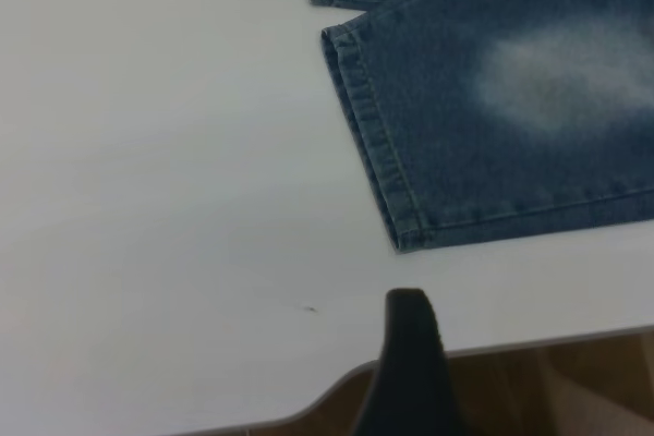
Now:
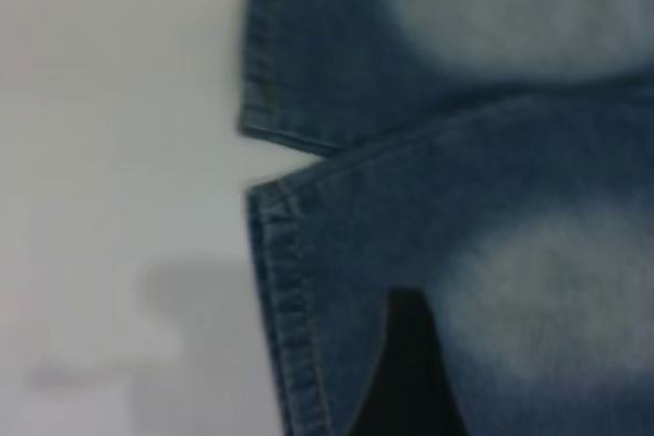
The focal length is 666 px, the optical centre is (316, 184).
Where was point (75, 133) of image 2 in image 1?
[214, 15]
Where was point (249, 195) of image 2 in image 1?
[323, 33]
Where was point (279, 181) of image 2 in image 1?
[343, 24]
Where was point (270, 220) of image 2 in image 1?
[340, 45]
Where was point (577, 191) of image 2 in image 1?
[543, 5]
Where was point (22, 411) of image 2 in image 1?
[200, 152]
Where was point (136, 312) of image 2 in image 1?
[263, 98]
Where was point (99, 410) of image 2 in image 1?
[247, 148]
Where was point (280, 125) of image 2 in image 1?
out of view
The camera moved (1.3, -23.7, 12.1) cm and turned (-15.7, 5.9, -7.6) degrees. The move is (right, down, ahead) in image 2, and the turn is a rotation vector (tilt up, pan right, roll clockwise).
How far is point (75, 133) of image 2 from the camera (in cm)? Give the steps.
Match in image 1: (214, 15)
Lens distortion: small
Corrected for the turn = (214, 15) rotated by (15.7, -5.9, 7.6) degrees = (165, -225)
Shift in y = -225 - 133 = -358 px
Pixels from centre = -225 - 184 = -409 px
Depth = (focal length × move down - pixels from centre × move ahead) / shift = (666 × (-23.7) - (-409) × 12.1) / (-358) = (-15784.2 - (-4948.9)) / (-358) = -10835.3 / (-358) = 30.3 cm
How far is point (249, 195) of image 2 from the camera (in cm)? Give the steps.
Match in image 1: (323, 33)
Lens distortion: small
Corrected for the turn = (323, 33) rotated by (15.7, -5.9, 7.6) degrees = (286, -180)
Shift in y = -180 - 195 = -375 px
Pixels from centre = -180 - 184 = -364 px
Depth = (focal length × move down - pixels from centre × move ahead) / shift = (666 × (-23.7) - (-364) × 12.1) / (-375) = (-15784.2 - (-4404.4)) / (-375) = -11379.8 / (-375) = 30.3 cm
